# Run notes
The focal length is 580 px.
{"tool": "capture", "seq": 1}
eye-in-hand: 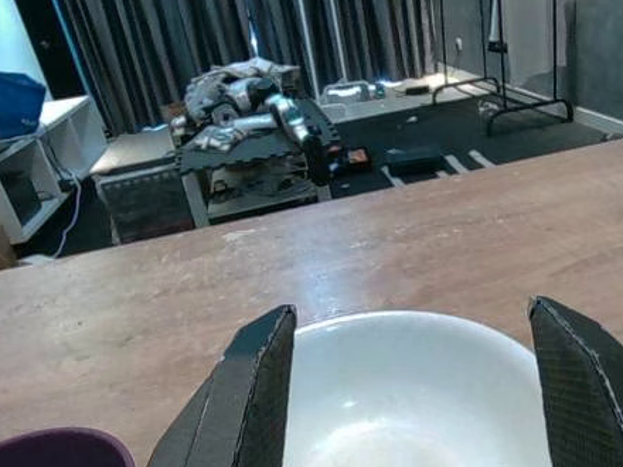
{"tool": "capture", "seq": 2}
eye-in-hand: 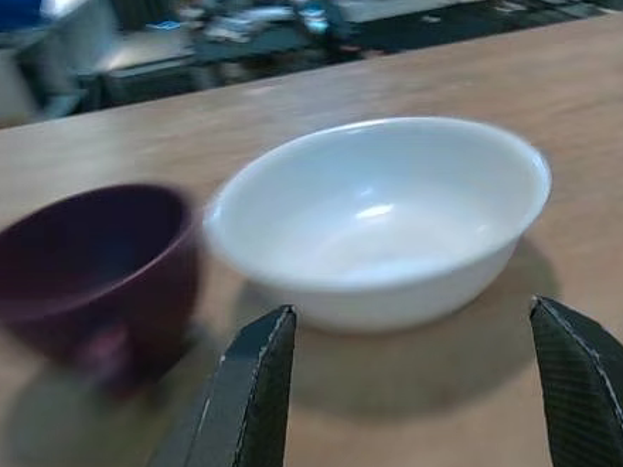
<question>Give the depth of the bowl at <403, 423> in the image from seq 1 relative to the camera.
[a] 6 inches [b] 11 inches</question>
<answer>[b] 11 inches</answer>
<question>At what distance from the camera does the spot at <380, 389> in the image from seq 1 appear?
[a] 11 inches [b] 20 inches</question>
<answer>[a] 11 inches</answer>
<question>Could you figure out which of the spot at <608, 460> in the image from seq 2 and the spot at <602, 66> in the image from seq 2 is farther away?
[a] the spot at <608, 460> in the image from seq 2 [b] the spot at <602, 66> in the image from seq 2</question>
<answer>[b] the spot at <602, 66> in the image from seq 2</answer>
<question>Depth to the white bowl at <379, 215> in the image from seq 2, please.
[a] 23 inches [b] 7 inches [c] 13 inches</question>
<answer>[c] 13 inches</answer>
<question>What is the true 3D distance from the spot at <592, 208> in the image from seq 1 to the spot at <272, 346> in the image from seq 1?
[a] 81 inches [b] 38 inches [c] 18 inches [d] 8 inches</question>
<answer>[c] 18 inches</answer>
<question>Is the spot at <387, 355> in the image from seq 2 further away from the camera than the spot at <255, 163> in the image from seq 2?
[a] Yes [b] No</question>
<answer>[b] No</answer>
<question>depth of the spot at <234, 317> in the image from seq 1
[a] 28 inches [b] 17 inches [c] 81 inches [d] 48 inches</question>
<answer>[b] 17 inches</answer>
